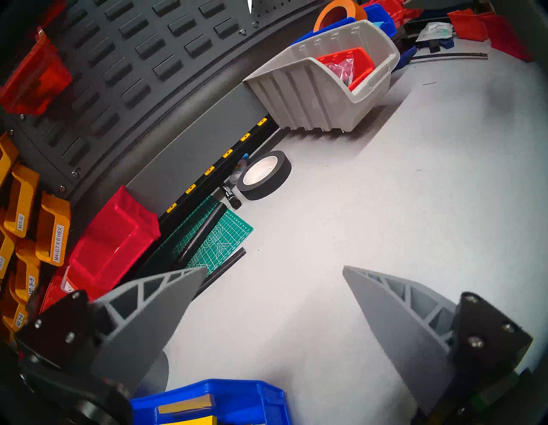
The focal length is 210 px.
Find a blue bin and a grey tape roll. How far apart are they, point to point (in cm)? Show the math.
Blue bin: pixel (240, 402), depth ≈ 13.7 cm
Grey tape roll: pixel (267, 173), depth ≈ 38.8 cm
Offset across the image ≈ 21.9 cm
Depth offset = 38.8 − 13.7 = 25.1 cm
Total distance = √(offset across the image² + depth offset²) = √(21.9² + 25.1²) = 33.3 cm
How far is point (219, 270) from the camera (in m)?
0.29
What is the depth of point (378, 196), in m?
0.23
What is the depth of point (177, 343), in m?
0.25
